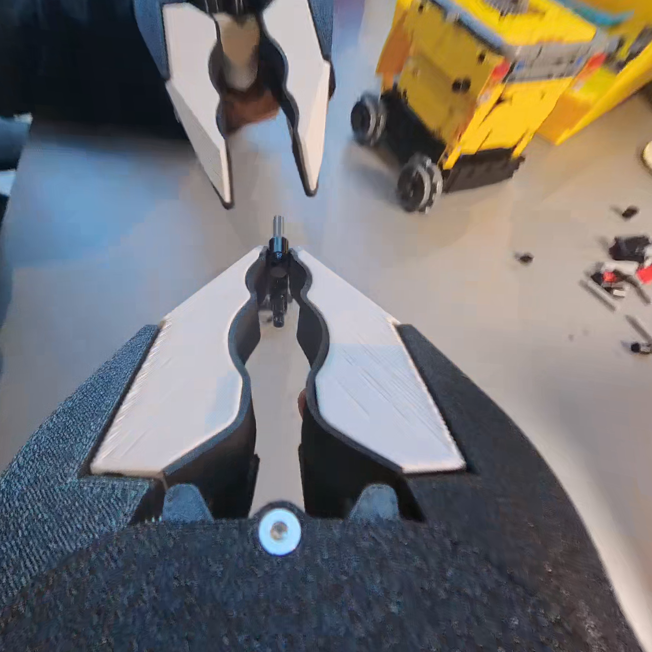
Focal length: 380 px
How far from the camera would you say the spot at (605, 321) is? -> ~26.6 centimeters
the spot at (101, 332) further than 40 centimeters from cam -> Nope
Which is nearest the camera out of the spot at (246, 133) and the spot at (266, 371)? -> The spot at (266, 371)
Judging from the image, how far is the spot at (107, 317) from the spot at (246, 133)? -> ~19.3 centimeters
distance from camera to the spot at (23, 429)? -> ~18.5 centimeters
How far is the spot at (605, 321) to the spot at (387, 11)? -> ~41.4 centimeters
